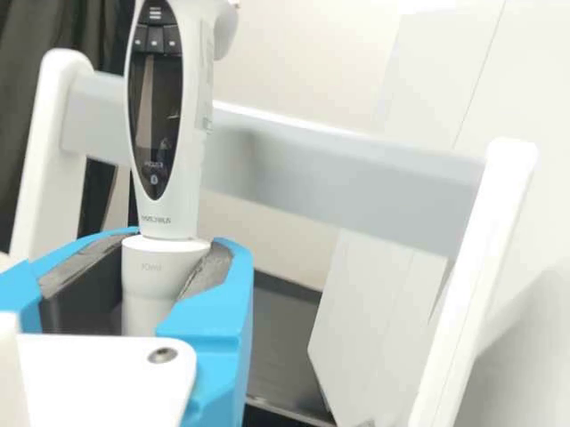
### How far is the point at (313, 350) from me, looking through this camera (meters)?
0.533 meters

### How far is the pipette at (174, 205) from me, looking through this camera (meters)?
0.120 meters

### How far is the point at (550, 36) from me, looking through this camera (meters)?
0.239 meters

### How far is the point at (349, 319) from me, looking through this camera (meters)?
0.440 meters

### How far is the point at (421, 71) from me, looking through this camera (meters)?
0.363 meters

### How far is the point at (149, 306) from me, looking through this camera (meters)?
0.119 meters

